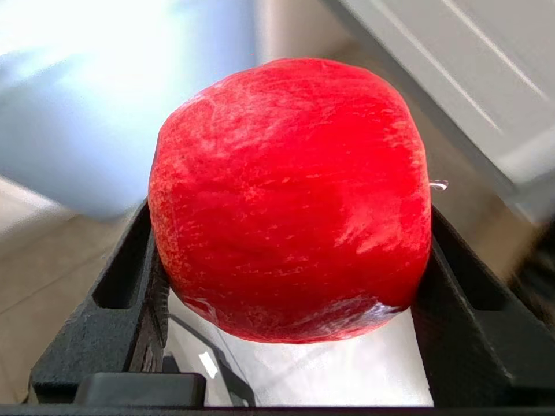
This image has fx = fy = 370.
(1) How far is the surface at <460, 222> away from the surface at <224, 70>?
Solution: Straight line: 81.8 cm.
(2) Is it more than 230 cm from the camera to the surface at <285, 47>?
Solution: No.
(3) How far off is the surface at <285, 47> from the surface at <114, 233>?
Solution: Approximately 76.4 cm.
